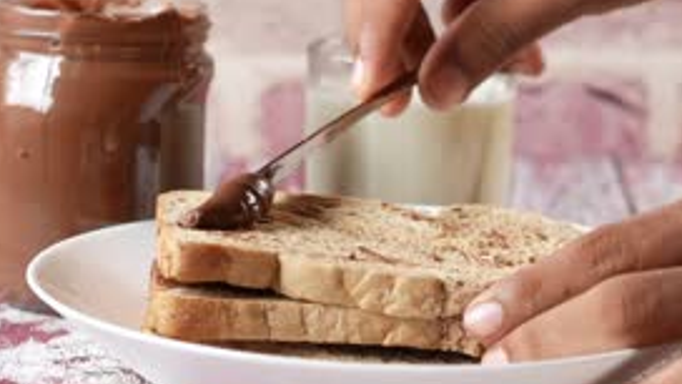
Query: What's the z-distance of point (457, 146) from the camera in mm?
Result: Approx. 988 mm
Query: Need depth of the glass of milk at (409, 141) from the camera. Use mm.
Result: Approx. 985 mm
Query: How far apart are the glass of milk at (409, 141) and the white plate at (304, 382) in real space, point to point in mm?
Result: Approx. 265 mm
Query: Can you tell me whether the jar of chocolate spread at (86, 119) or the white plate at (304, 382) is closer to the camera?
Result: The white plate
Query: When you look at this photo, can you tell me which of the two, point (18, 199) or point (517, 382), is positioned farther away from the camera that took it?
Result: Point (18, 199)
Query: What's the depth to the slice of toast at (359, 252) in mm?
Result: Approx. 803 mm
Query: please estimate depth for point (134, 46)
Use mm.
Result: Approx. 882 mm
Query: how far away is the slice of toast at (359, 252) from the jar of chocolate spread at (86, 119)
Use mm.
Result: Approx. 128 mm
